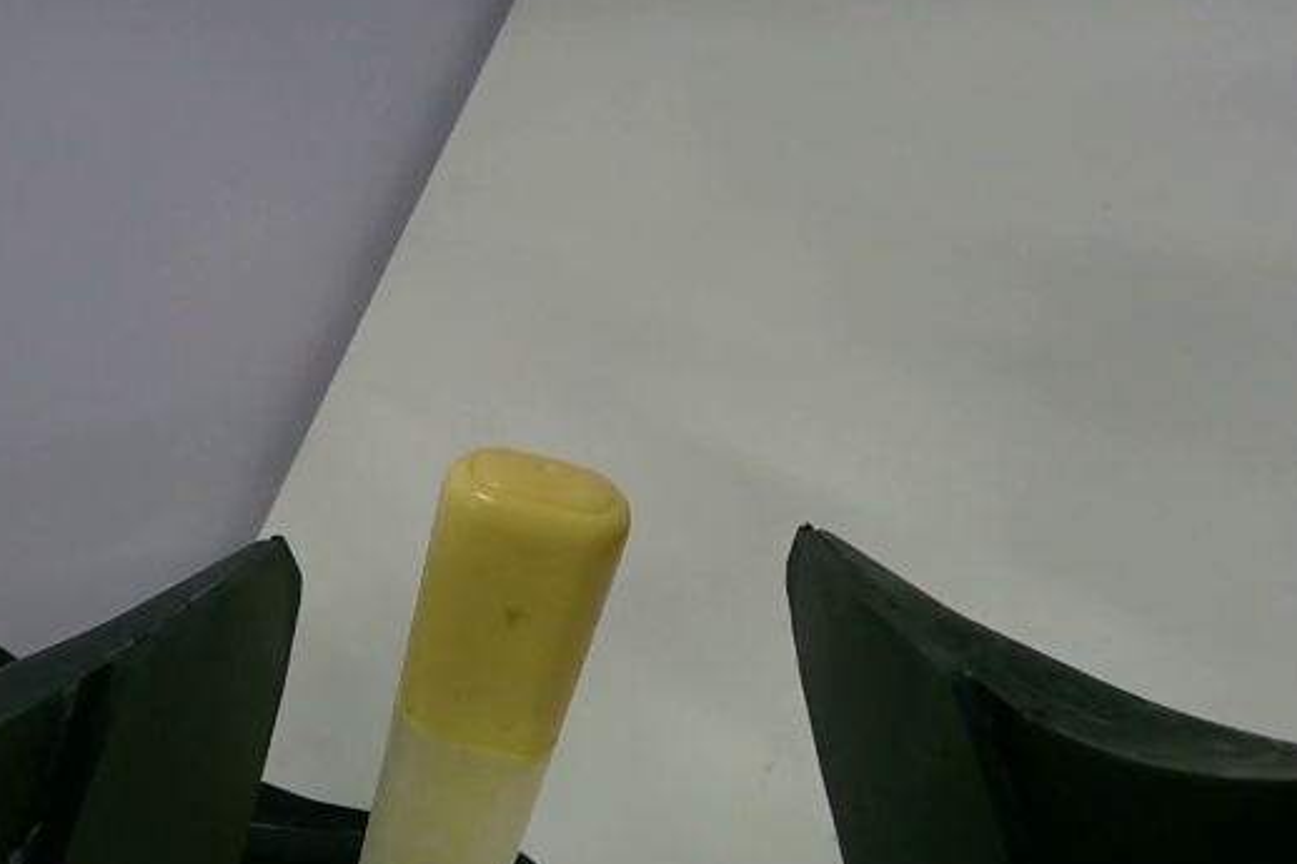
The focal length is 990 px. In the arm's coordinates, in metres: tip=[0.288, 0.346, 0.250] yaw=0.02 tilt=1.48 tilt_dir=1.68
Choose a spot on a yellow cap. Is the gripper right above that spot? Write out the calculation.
Yellow cap: pixel (529, 532)
Going straight down, the gripper lands at: (1071, 792)
Gap right in the image ≈ 0.017 m (measured in the arm's xy plane; from this camera angle, the point appears left of the landing spot)
Gap up in the image ≈ -0.009 m (measured in the arm's xy plane; from this camera angle, the point appears above the landing spot)
Image right, in the arm's axes = (cos(yaw), sin(yaw)) = (cos(0.02), sin(0.02)) = (1.000, 0.020)
Image up, in the arm's axes = (-sin(yaw), cos(yaw)) = (-0.020, 1.000)
Move = gap right · image right + gap up · image up = 0.017 · (1.000, 0.020) + (-0.009) · (-0.020, 1.000) = (0.017, -0.009) m
Goal = tip + move = (0.288, 0.346) + (0.017, -0.009) = (0.305, 0.337) m
Distance to move = √(0.017² + (-0.009)²) = 0.019 m
Lined up (within 0.02 m)? 0.019 < 0.02, so yes
